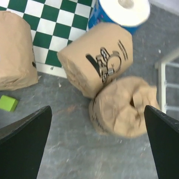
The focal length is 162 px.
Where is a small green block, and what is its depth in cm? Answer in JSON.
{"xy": [7, 103], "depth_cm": 29.9}
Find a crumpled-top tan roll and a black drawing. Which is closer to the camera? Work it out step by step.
Crumpled-top tan roll: at (123, 106), depth ≈ 24.3 cm
Black drawing: at (99, 63), depth ≈ 27.7 cm
Depths: 24.3 < 27.7
Closer: crumpled-top tan roll
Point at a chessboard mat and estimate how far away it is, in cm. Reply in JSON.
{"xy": [51, 22], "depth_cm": 38.3}
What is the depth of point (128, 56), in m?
0.306
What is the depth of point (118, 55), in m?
0.291
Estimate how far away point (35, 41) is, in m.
0.363
